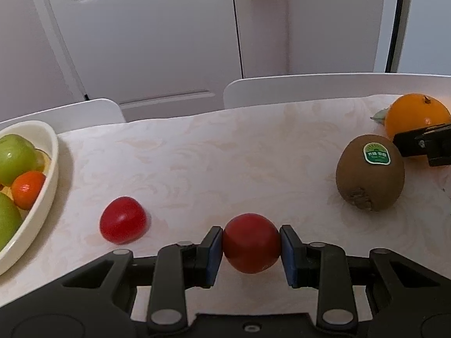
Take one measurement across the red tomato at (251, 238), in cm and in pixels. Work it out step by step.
Physical span ≈ 3.1 cm
Edge pixels: (251, 213), (251, 274)
Apparent span = 274 - 213 = 61 px
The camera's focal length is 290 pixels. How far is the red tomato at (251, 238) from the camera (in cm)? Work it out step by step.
Distance = focal length × physical span / apparent span = 290 × 3.1 / 61 = 14.7 cm
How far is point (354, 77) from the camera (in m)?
0.248
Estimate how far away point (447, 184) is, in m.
0.201
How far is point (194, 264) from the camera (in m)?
0.104
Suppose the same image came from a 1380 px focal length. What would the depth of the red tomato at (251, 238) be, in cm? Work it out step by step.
Distance = focal length × physical span / apparent span = 1380 × 3.1 / 61 = 70.1 cm
